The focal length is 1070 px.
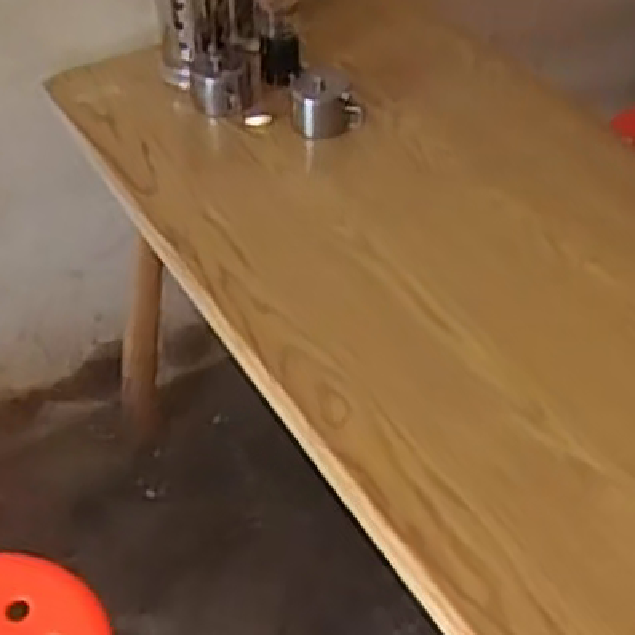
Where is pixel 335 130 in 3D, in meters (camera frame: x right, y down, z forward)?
(0.022, -0.231, 1.314)

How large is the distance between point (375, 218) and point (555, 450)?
0.360m

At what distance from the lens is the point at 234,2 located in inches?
55.88

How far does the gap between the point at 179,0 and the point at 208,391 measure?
76.8 cm

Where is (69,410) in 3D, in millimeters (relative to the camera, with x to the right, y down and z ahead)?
(-425, 157, 1849)

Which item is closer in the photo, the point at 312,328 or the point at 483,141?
the point at 312,328

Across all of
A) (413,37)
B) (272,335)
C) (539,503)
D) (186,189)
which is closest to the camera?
(539,503)

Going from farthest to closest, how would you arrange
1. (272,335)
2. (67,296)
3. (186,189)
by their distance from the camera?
(67,296) → (186,189) → (272,335)

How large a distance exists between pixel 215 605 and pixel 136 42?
847 millimetres

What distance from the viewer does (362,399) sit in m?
1.019

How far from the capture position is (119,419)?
1879 mm

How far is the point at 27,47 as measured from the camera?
143.5 centimetres

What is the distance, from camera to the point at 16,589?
118.7 centimetres

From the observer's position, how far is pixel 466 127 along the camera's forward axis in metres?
1.317

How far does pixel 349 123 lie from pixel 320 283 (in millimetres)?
263

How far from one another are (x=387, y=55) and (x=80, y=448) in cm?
84.4

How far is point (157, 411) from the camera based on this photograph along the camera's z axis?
1.894 meters

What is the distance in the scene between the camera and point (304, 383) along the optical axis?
1034mm

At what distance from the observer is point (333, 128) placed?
131.7 centimetres

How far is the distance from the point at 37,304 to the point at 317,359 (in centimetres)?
84.0

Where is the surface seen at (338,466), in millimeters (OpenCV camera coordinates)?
(18, 132, 971)

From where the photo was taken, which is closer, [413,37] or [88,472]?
[413,37]

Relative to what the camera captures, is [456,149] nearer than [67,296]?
Yes
